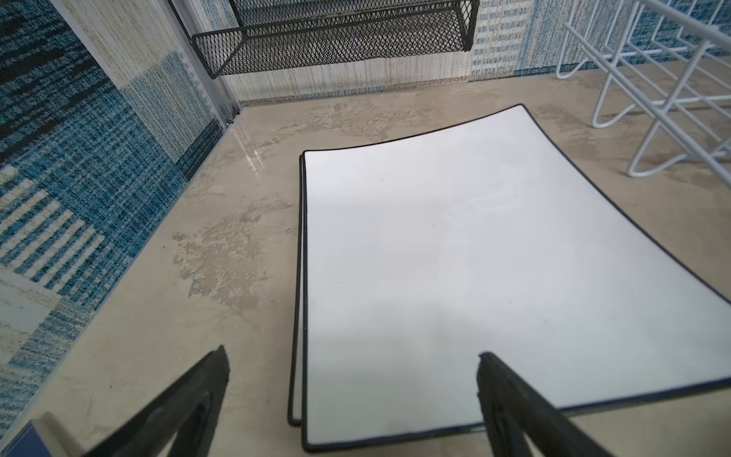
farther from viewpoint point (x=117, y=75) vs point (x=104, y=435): point (x=117, y=75)
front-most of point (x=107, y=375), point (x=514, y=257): point (x=514, y=257)
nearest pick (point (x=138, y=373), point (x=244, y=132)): point (x=138, y=373)
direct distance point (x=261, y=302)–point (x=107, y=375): 4.9 inches
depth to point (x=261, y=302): 8.5 inches
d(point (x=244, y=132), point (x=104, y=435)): 13.8 inches
